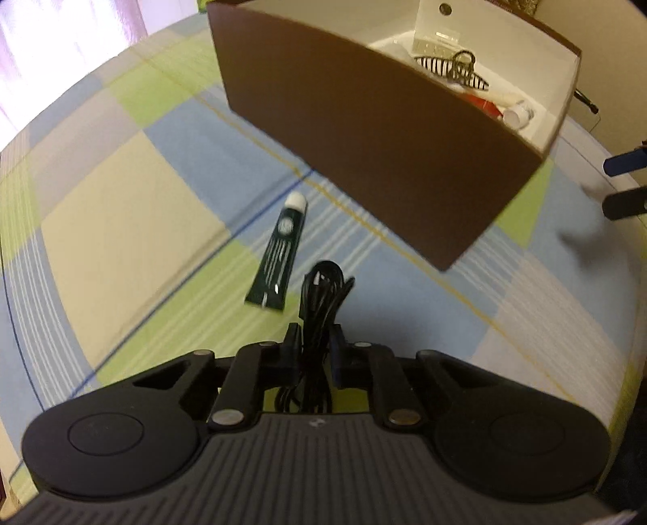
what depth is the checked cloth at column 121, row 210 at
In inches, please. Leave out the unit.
8.3

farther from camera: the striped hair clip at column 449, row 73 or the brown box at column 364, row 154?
striped hair clip

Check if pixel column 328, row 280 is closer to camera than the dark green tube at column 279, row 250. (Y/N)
Y

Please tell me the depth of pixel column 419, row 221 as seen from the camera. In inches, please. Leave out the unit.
6.9

